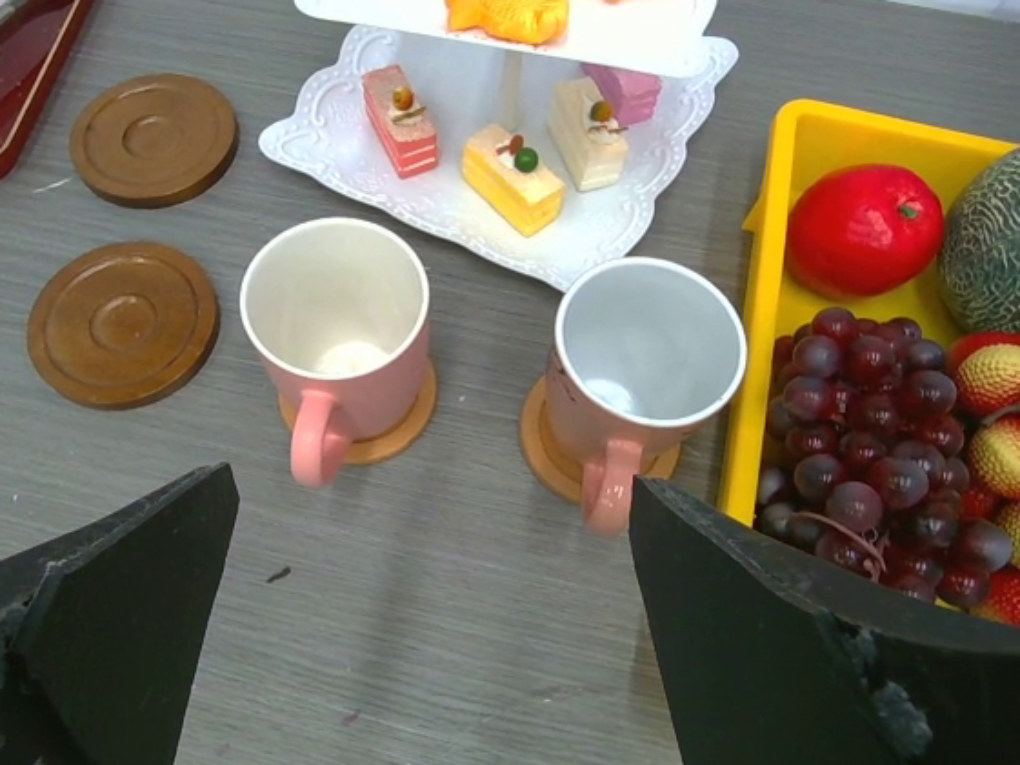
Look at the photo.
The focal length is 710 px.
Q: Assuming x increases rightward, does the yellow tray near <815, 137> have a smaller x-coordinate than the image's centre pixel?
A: No
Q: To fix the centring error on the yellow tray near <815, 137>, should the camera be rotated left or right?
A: Right
